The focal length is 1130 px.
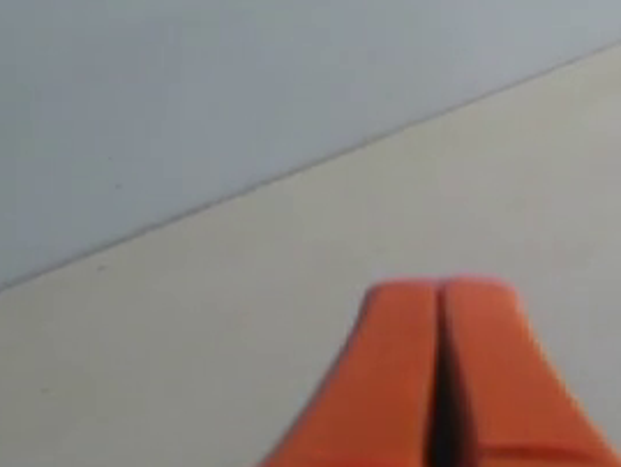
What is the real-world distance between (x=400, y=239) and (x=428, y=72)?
12.0 cm

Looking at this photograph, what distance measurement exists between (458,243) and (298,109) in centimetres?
13.4

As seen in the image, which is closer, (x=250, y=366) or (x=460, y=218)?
(x=250, y=366)

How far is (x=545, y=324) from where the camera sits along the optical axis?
0.678 m

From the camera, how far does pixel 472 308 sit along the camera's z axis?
111 millimetres

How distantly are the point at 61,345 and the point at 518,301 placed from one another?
0.879 ft

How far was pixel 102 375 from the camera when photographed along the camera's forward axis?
67.8cm

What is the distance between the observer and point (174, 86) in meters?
0.674

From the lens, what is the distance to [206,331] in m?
0.693

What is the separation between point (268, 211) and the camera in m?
0.756

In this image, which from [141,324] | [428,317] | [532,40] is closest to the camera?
[428,317]

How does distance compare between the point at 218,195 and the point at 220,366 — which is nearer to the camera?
the point at 220,366

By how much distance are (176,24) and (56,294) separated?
0.186m

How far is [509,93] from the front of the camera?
82.0 centimetres

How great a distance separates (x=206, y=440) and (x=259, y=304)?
0.308 ft

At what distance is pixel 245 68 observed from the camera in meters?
0.689

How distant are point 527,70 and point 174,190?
0.272m

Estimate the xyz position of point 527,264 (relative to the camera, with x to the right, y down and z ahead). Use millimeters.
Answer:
(135, 20, 711)

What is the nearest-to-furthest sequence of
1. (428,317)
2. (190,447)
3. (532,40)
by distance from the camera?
(428,317) → (190,447) → (532,40)

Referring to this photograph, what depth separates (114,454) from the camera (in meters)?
0.643

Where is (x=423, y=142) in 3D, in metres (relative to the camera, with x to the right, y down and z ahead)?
(0.078, -0.063, 0.791)

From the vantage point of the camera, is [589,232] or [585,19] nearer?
[589,232]

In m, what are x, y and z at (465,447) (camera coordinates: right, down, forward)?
(0.012, 0.017, 0.091)
